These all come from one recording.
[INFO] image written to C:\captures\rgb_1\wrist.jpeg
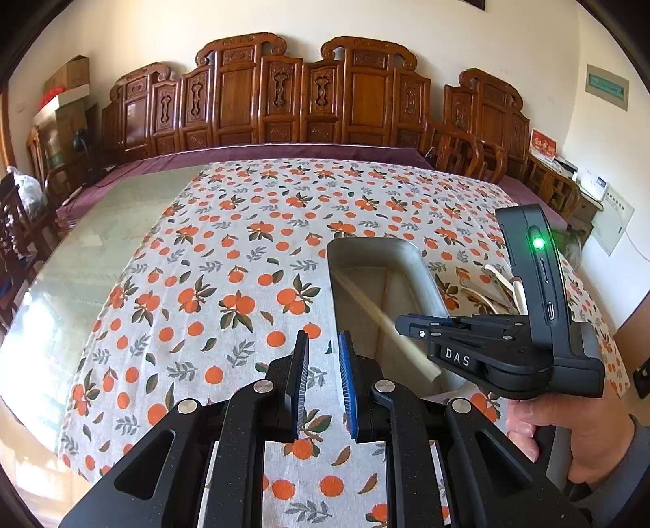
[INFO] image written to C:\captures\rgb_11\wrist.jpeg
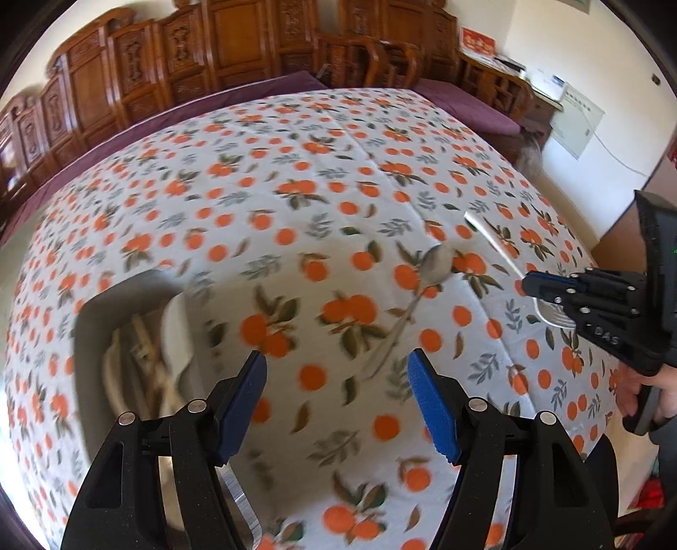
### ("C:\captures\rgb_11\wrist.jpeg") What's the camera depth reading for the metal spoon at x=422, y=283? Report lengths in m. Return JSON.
{"value_m": 0.23}

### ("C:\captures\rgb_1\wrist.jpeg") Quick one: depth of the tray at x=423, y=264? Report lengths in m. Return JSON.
{"value_m": 0.30}

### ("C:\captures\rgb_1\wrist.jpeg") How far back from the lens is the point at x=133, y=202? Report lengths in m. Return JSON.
{"value_m": 0.50}

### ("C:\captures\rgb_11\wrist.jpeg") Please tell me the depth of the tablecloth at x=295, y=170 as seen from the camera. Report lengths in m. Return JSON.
{"value_m": 0.31}

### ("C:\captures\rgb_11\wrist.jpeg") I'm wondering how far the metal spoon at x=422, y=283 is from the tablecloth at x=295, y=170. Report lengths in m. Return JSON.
{"value_m": 0.21}

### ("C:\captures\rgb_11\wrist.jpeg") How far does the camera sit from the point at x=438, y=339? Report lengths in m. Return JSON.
{"value_m": 0.21}

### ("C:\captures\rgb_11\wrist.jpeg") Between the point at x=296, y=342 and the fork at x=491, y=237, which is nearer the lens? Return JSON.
{"value": "point at x=296, y=342"}

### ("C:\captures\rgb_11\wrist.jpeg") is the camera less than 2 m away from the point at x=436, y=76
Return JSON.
{"value": true}

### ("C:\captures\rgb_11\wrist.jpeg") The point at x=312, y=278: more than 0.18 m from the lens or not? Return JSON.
{"value": true}

